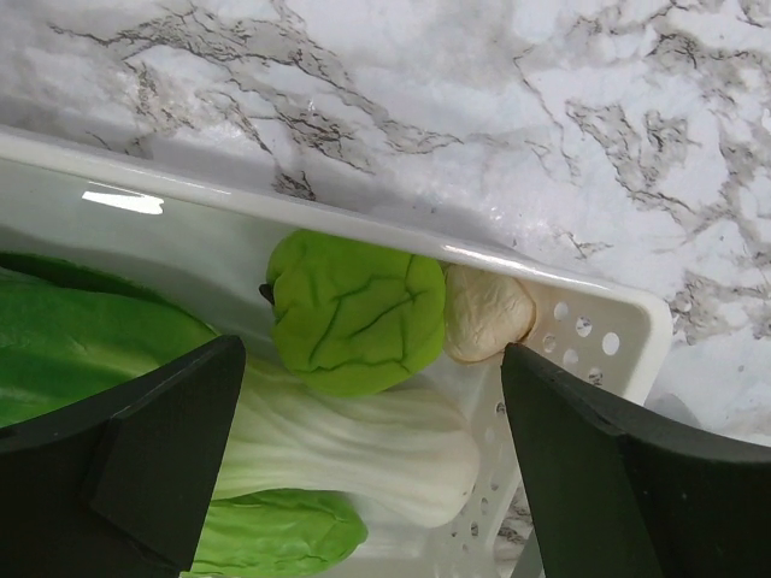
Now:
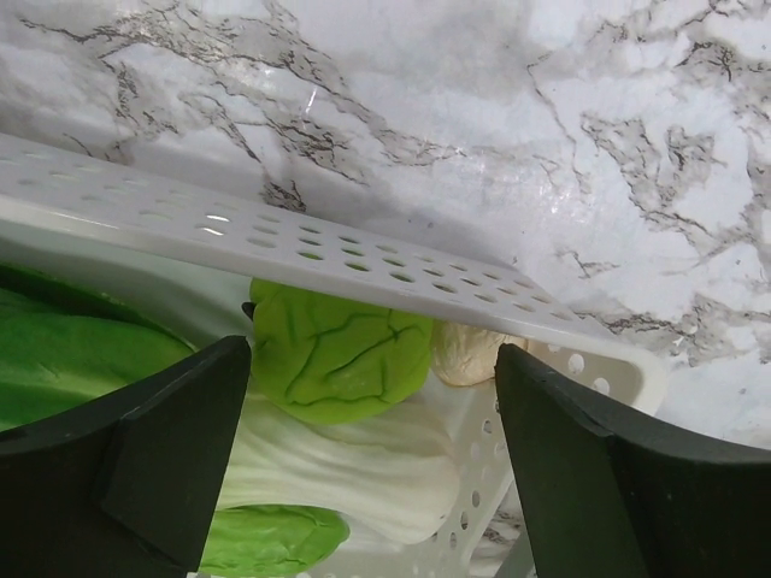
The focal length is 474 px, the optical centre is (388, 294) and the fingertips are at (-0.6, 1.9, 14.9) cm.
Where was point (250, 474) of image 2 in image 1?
[274, 453]
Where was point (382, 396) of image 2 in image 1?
[402, 361]
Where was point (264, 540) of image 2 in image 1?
[284, 535]
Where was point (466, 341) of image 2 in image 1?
[477, 311]
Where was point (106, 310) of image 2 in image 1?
[130, 291]
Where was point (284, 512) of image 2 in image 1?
[303, 507]
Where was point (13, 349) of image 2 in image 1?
[45, 321]
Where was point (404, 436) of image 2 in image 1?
[421, 414]
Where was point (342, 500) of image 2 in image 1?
[365, 478]
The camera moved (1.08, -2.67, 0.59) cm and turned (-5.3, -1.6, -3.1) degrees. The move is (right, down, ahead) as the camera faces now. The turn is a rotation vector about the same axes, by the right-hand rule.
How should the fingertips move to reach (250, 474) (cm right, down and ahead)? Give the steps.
In image 1: (274, 453)
Lens distortion: small
With the camera's turn undone = (274, 453) rotated by (5.3, 1.6, 3.1) degrees = (284, 399)
Disparity in y = 399 − 474 = -75 px
Pixels from centre = 399 − 294 = 105 px
Depth = (focal length × move down − pixels from centre × move ahead) / disparity = (474 × (-2.67) − 105 × 0.59) / (-75) = (-1265.58 − 61.95) / (-75) = -1327.53 / (-75) = 17.7 cm
Right of the camera = (x − centre x) × depth / focal length = (250 − 388) × 17.7 / 474 = -5.2 cm
Down from the camera = (y − centre y) × depth / focal length = (474 − 294) × 17.7 / 474 = 6.7 cm
Offset = (right, down, depth) − fingertips = (-5.2, 6.7, 17.7) − (-0.6, 1.9, 14.9) = (-4.6, 4.8, 2.8) cm
Between the fingers? no
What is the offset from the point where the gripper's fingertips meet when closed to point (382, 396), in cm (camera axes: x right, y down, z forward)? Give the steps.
In image 1: (402, 361)
Lens distortion: small
With the camera's turn undone = (402, 361) rotated by (5.3, 1.6, 3.1) degrees = (413, 318)
Disparity in y = 318 − 396 = -78 px
Pixels from centre = 318 − 294 = 24 px
Depth = (focal length × move down − pixels from centre × move ahead) / disparity = (474 × (-2.67) − 24 × 0.59) / (-78) = (-1265.58 − 14.16) / (-78) = -1279.74 / (-78) = 16.4 cm
Right of the camera = (x − centre x) × depth / focal length = (382 − 388) × 16.4 / 474 = -0.2 cm
Down from the camera = (y − centre y) × depth / focal length = (396 − 294) × 16.4 / 474 = 3.5 cm
Offset = (right, down, depth) − fingertips = (-0.2, 3.5, 16.4) − (-0.6, 1.9, 14.9) = (0.4, 1.6, 1.5) cm
Between the fingers? no
